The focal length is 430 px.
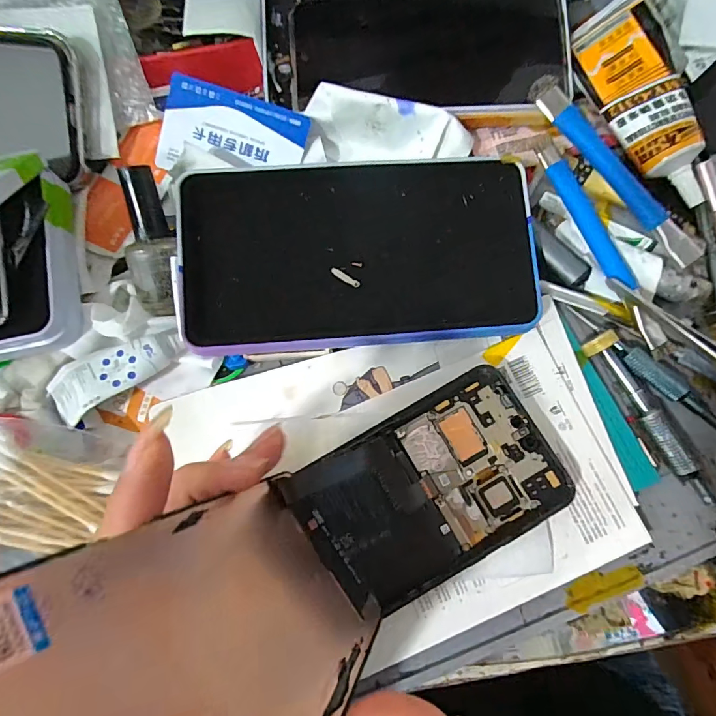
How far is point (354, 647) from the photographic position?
0.157m

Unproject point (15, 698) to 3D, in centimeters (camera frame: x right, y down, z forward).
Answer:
(-5.5, 5.5, 7.0)

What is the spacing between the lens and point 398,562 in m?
0.207

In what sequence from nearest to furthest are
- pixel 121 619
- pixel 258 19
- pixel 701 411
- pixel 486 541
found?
1. pixel 121 619
2. pixel 486 541
3. pixel 701 411
4. pixel 258 19

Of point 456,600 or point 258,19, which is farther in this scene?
point 258,19

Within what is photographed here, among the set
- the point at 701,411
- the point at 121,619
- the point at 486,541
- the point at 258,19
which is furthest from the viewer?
the point at 258,19

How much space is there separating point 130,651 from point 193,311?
0.162 m

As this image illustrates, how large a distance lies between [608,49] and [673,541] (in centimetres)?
27.9

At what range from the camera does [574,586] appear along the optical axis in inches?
8.55

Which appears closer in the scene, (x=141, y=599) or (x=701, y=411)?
(x=141, y=599)

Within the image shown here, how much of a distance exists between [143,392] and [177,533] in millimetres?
145

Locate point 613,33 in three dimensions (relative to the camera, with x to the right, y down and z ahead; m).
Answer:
(0.151, -0.191, 0.256)

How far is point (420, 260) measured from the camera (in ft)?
0.785

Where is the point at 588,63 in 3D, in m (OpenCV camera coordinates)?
(0.139, -0.178, 0.262)

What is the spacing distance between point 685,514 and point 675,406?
0.056 m

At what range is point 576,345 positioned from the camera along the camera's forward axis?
9.61 inches

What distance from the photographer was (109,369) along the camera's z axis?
0.229m

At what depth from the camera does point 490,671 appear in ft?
0.706

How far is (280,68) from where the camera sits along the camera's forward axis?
26.4cm

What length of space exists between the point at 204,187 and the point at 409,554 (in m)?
0.216

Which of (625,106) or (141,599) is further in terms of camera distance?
(625,106)

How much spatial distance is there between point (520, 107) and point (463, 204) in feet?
0.234

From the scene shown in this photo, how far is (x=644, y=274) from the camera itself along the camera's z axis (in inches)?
9.70
